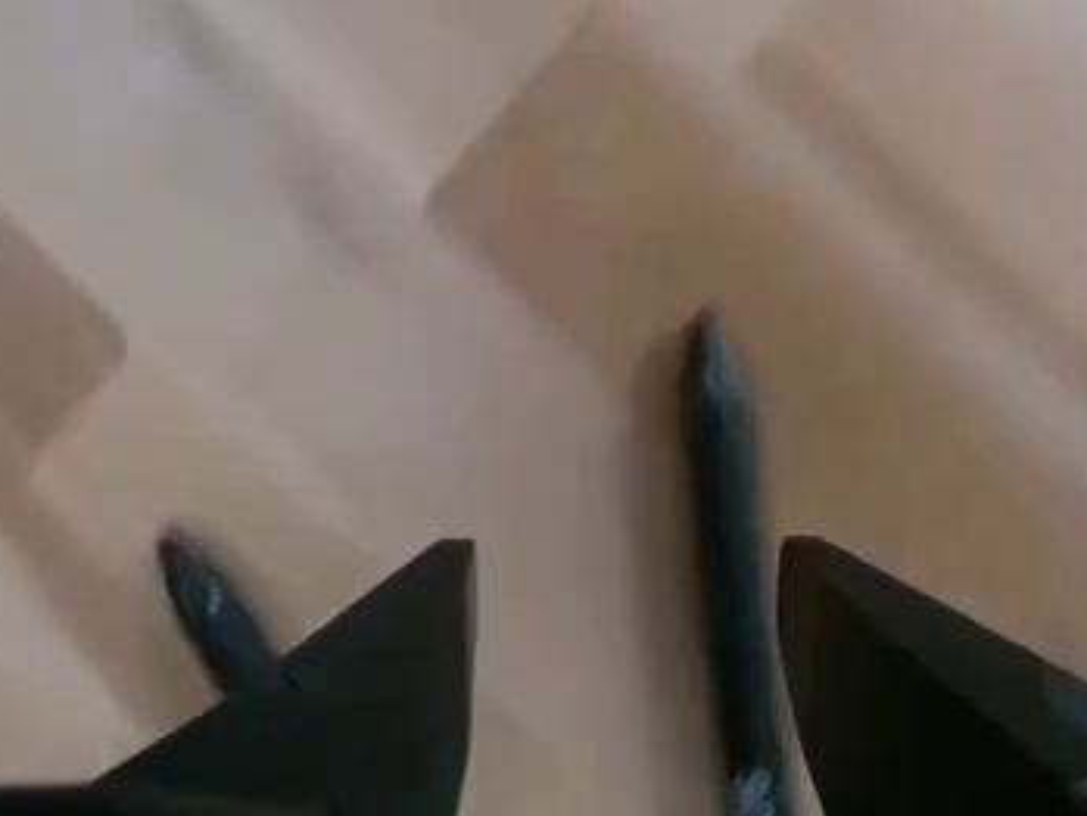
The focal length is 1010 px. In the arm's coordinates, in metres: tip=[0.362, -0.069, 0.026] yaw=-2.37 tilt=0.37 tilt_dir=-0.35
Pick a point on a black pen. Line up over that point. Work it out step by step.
Black pen: pixel (717, 418)
Spot straight below the gripper: (656, 525)
Gap right in the image ≈ 0.008 m
Gap up in the image ≈ 0.016 m
Image right, in the arm's axes = (cos(yaw), sin(yaw)) = (cos(-2.37), sin(-2.37)) = (-0.717, -0.697)
Image up, in the arm's axes = (-sin(yaw), cos(yaw)) = (0.697, -0.717)
Move = gap right · image right + gap up · image up = 0.008 · (-0.717, -0.697) + 0.016 · (0.697, -0.717) = (0.005, -0.017) m
Target = tip + move = (0.362, -0.069) + (0.005, -0.017) = (0.367, -0.086) m
Length of the move = √(0.005² + (-0.017)²) = 0.018 m
Lined up before the move (within 0.02 m)? 0.018 < 0.02, so yes
